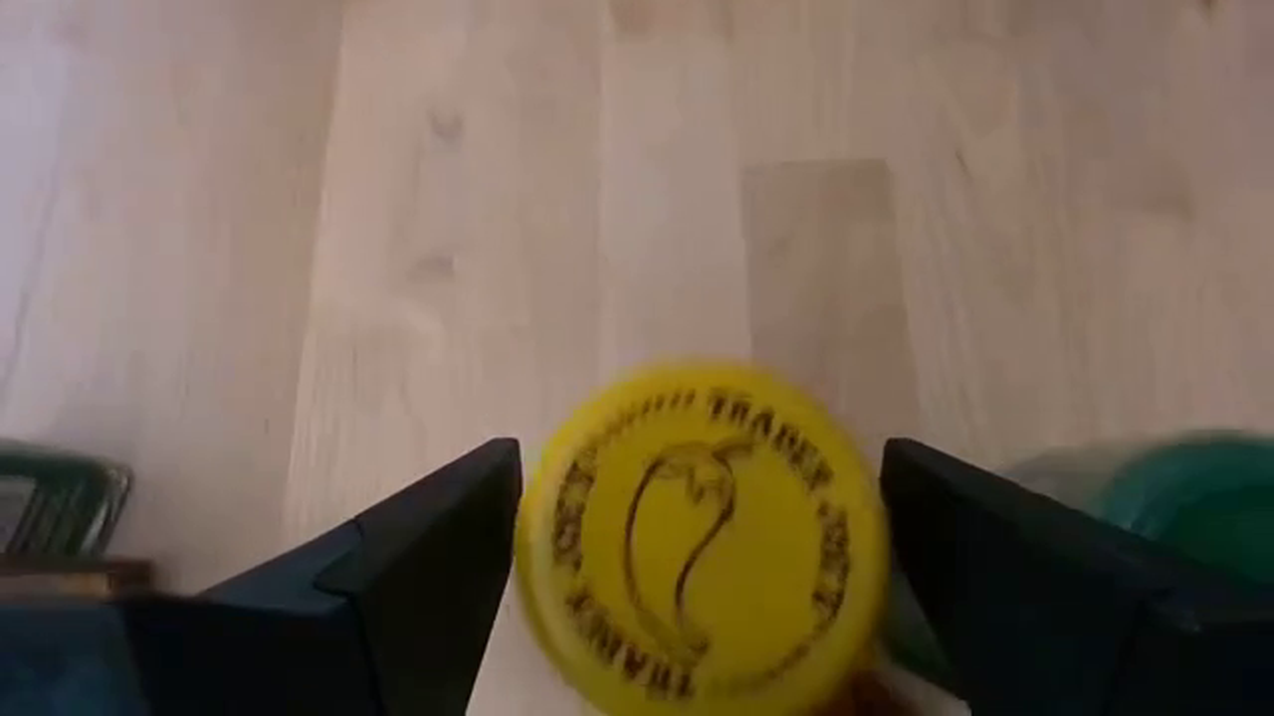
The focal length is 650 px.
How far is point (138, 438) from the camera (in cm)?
19.7
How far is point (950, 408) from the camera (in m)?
0.188
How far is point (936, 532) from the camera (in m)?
0.090
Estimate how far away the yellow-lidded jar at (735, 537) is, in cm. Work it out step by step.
Physical span ≈ 4.7 cm
Edges: (516, 537), (886, 537)
Span in the image = 886 − 516 = 370 px
Depth = focal length × physical span / span in the image = 650 × 4.7 / 370 = 8.3 cm
